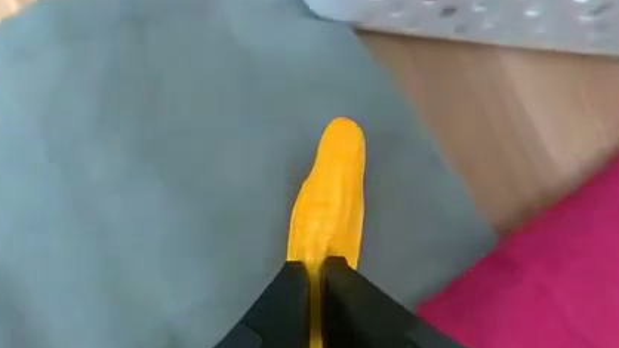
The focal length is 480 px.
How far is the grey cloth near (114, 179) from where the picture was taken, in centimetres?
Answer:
Around 12.3 cm.
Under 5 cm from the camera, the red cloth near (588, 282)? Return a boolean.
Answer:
false
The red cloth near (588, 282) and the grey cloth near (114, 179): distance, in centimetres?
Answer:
That's roughly 12.0 cm.
